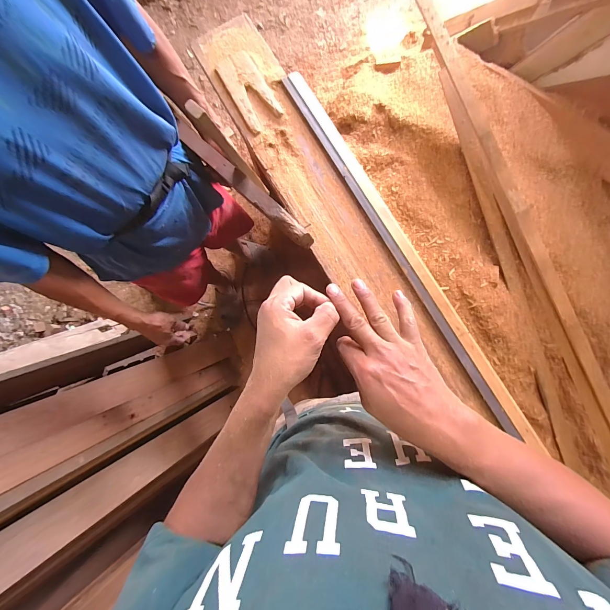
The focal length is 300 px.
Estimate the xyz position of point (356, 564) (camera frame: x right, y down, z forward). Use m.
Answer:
(0.034, 0.174, 0.199)

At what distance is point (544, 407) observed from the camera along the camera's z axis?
0.886m

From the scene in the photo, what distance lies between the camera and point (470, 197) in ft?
2.894

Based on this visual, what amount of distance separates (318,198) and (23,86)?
595mm

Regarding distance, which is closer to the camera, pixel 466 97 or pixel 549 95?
pixel 466 97

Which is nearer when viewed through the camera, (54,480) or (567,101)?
(54,480)

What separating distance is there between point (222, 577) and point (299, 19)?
2.312 m

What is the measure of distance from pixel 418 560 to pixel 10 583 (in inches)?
34.45

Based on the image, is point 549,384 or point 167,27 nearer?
point 549,384

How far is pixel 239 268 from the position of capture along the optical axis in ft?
4.850

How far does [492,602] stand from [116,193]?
2.125ft

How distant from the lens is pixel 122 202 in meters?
0.515

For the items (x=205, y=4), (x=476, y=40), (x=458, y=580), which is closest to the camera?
(x=458, y=580)

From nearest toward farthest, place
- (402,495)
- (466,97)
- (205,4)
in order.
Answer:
(402,495) → (466,97) → (205,4)

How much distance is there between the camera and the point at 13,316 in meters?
1.603

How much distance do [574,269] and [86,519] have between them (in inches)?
57.18

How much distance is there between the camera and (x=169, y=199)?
1.956ft

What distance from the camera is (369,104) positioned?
1048 millimetres

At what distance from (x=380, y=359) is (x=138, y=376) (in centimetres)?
97.5

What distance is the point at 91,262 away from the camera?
0.629 metres

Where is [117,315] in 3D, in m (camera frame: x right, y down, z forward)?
(-0.410, 0.022, 0.651)

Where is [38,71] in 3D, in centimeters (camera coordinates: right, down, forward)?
(-31.8, -27.9, 35.5)

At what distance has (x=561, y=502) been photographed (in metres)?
0.287
